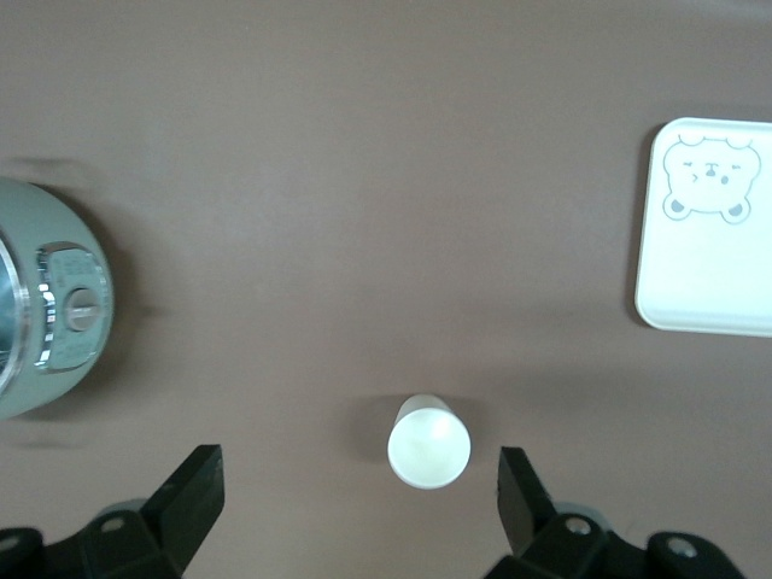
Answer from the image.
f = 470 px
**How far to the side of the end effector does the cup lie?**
right: 47 millimeters

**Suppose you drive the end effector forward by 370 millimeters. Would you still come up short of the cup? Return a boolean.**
false

